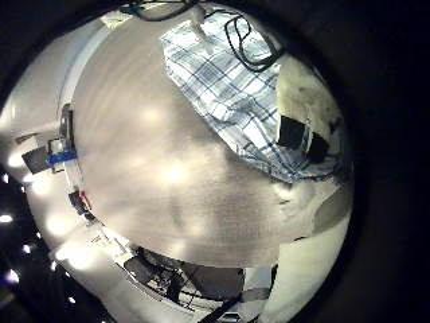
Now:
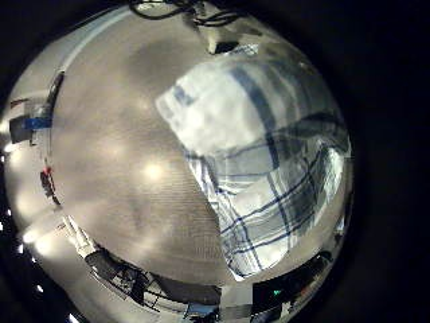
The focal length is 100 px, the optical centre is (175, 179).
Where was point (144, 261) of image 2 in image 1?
[181, 252]
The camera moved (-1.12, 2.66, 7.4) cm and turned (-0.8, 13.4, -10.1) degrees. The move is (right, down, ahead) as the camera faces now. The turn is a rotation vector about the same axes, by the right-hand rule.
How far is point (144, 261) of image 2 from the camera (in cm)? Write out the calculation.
In image 1: (181, 252)
Lens distortion: too large to triangulate
Depth ≈ 17.0 cm
